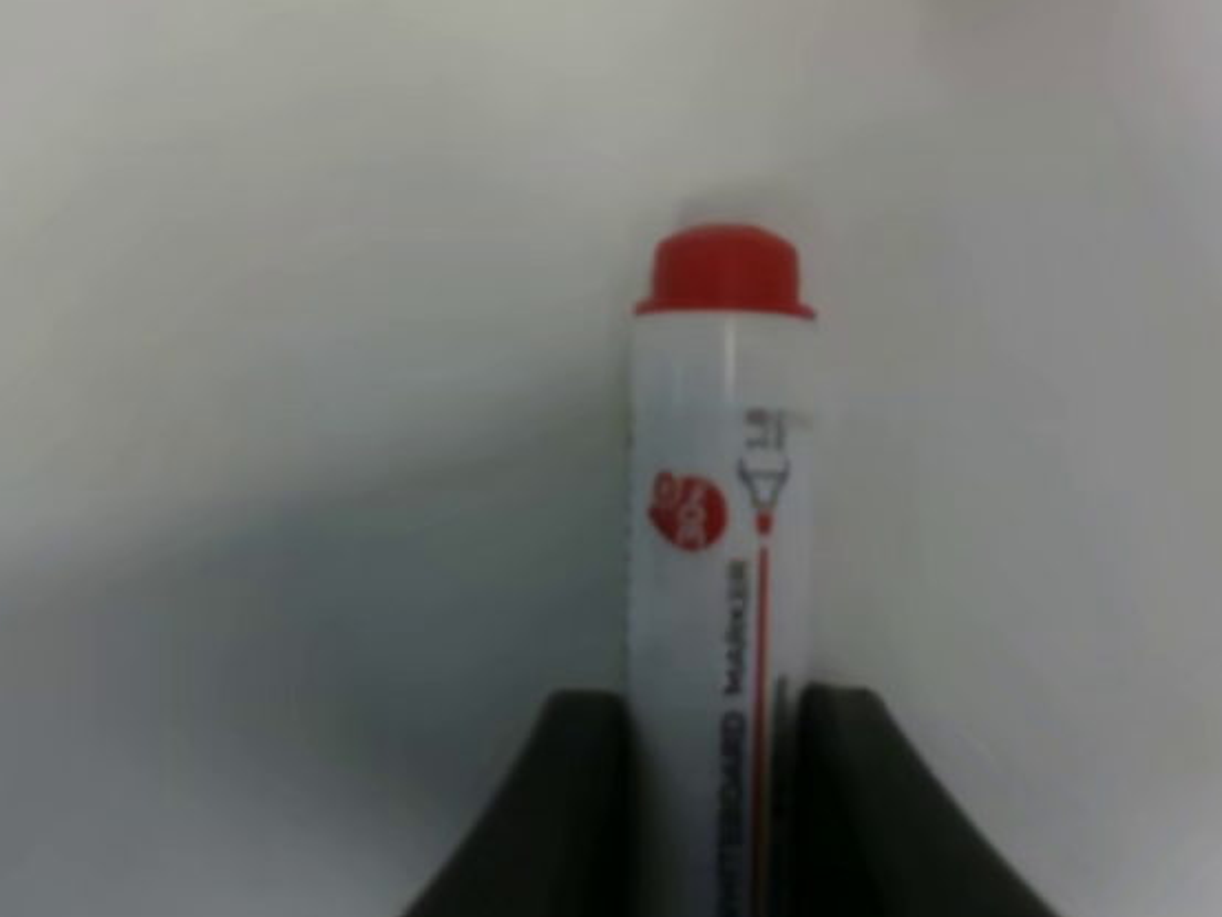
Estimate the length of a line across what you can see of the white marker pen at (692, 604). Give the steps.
Real size ~ 1.5 cm
Endpoints: (629, 603), (808, 606)
Size in the image = sqrt((808 - 629)**2 + (606 - 603)**2) = 179 px
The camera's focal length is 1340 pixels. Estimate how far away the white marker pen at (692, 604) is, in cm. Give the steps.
Distance from the camera = focal length * real size / size in the image = 1340 * 1.5 / 179 = 11.2 cm
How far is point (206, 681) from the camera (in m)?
0.12
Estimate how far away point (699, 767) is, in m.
0.11
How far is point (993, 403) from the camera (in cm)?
12.4
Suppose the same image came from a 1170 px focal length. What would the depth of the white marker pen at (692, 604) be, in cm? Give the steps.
Distance from the camera = focal length * real size / size in the image = 1170 * 1.5 / 179 = 9.8 cm
